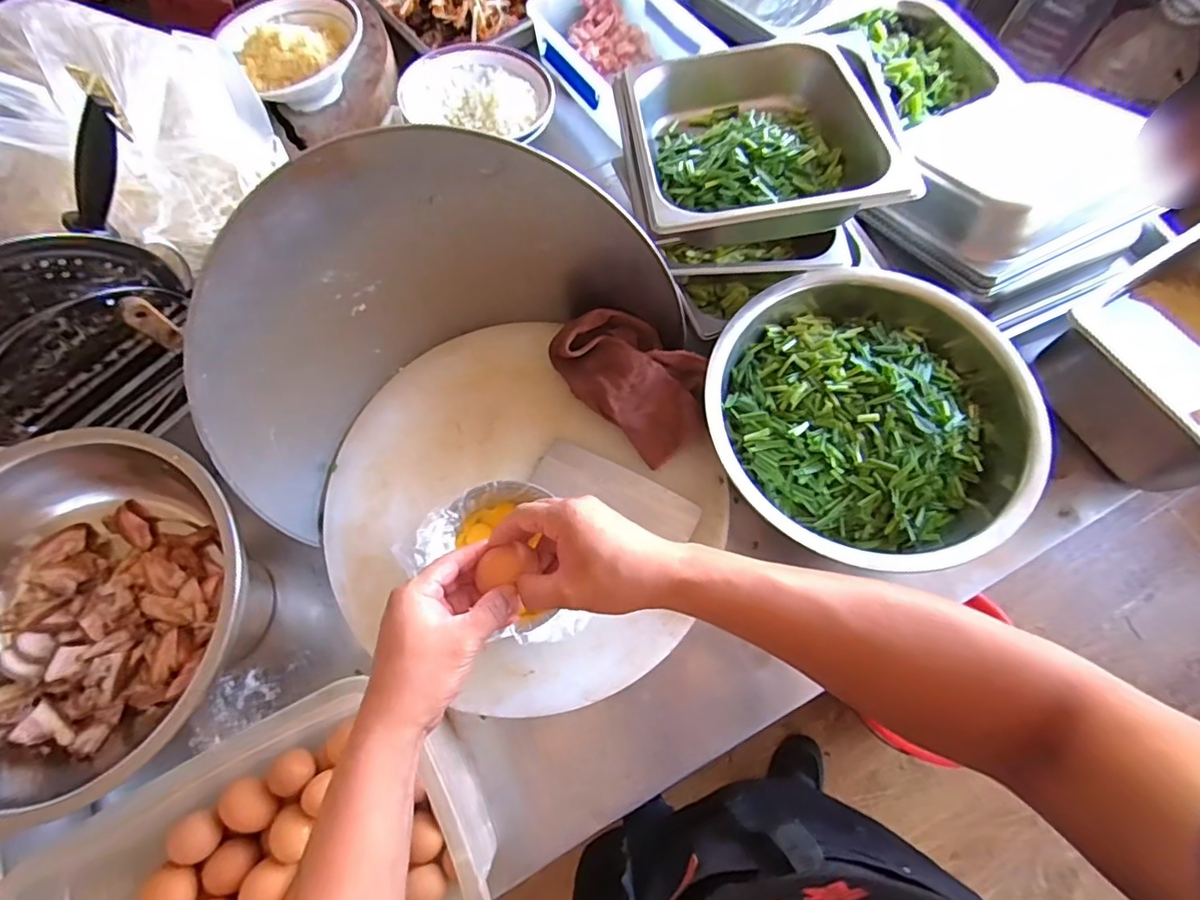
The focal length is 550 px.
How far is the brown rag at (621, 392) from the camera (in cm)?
66.9
